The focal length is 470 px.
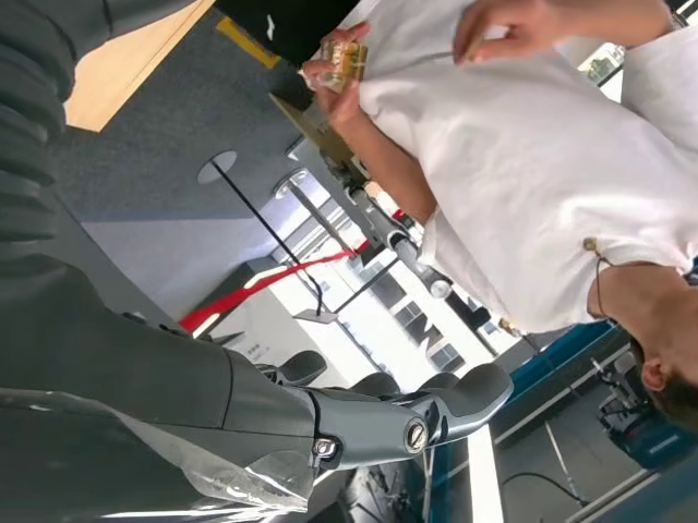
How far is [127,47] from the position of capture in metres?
0.58

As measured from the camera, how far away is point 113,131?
2.04m

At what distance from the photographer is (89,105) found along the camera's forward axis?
612 millimetres

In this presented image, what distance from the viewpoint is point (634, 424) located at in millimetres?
1868

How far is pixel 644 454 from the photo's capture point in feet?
5.81
